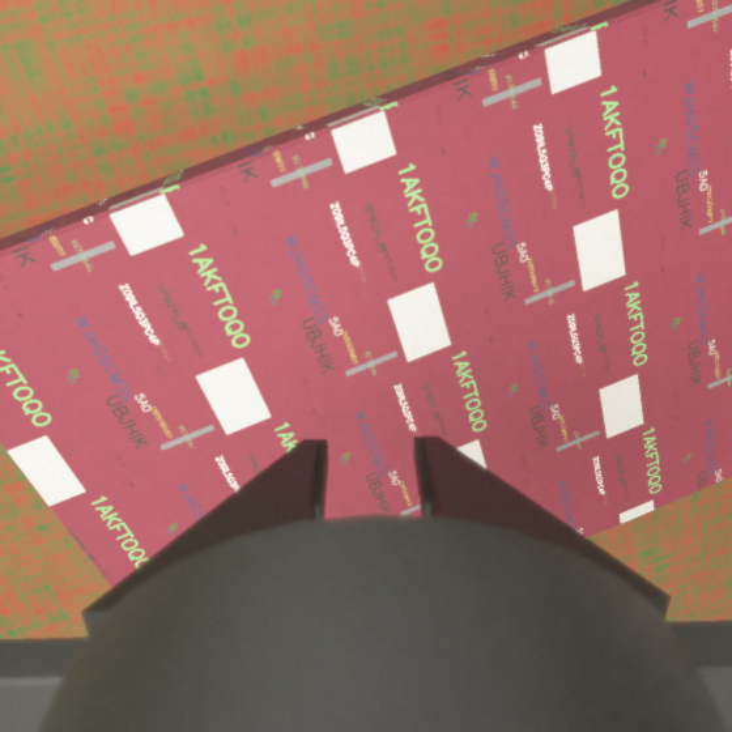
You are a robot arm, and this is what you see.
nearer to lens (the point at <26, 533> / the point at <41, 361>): point at <41, 361>
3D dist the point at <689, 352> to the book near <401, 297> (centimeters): 10.4
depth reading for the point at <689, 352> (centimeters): 20.5
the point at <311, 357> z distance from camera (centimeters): 17.6
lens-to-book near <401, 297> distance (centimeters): 17.4
